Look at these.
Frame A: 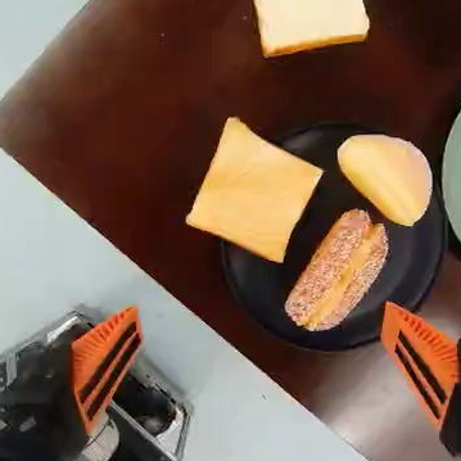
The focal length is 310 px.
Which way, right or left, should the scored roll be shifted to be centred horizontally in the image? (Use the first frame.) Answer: left
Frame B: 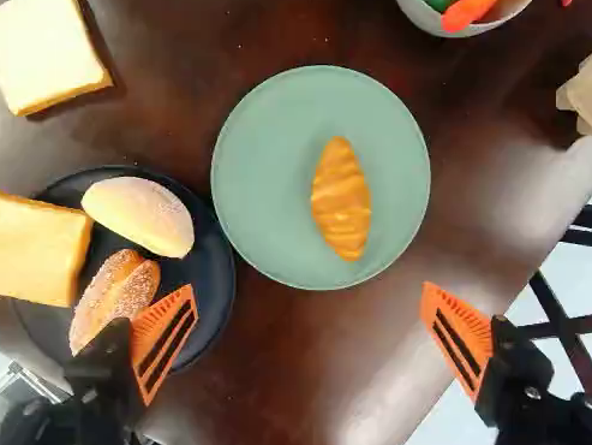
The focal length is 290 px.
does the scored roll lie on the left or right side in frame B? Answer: left
